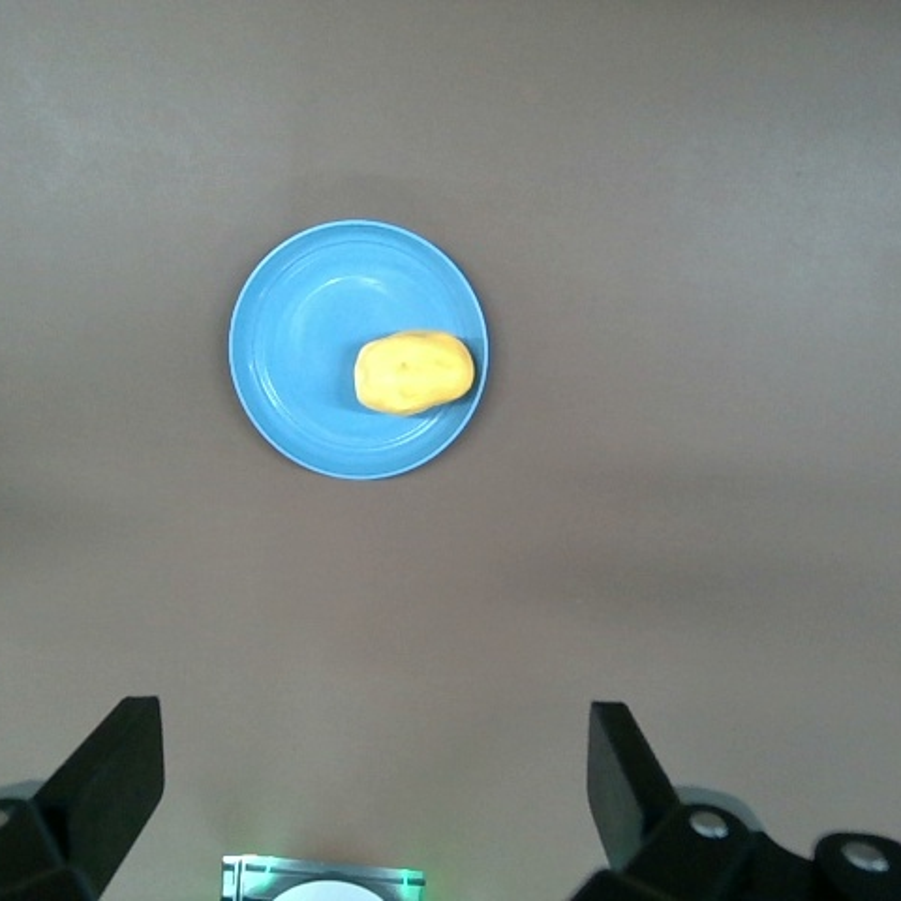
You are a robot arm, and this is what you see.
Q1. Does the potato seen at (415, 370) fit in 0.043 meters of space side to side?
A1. No

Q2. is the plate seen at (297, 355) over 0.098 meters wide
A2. Yes

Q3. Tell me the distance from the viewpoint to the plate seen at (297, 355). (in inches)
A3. 22.9 inches

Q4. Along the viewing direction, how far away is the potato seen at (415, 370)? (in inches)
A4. 21.2 inches

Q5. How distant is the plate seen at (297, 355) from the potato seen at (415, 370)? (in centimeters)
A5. 10.6 centimeters

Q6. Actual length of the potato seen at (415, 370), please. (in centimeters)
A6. 9.1 centimeters

